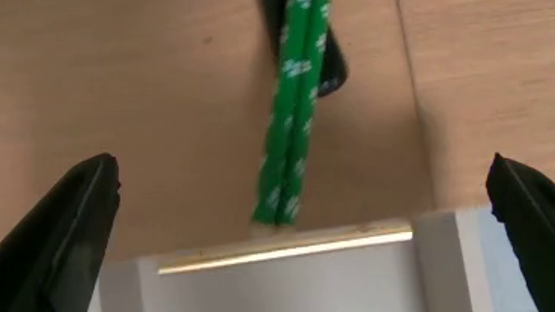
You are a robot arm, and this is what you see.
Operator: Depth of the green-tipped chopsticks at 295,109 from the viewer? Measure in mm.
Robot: approx. 147 mm
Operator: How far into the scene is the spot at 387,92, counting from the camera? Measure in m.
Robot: approx. 0.161 m
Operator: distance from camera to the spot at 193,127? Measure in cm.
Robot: approx. 15.8 cm
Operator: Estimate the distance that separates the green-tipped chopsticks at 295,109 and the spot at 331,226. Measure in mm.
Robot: approx. 38 mm
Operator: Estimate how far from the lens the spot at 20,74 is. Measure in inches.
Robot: approx. 6.4 in
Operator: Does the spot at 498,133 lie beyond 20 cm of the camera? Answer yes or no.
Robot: no
